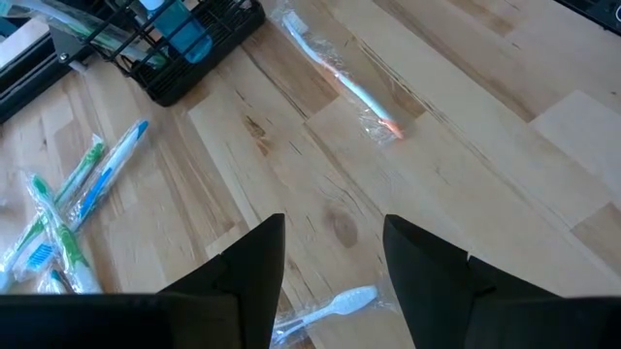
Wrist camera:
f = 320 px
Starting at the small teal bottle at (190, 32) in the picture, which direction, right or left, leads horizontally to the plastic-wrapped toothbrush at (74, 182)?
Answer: left
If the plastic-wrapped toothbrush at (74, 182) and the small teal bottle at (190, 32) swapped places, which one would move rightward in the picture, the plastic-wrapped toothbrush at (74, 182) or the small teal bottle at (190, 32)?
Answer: the plastic-wrapped toothbrush
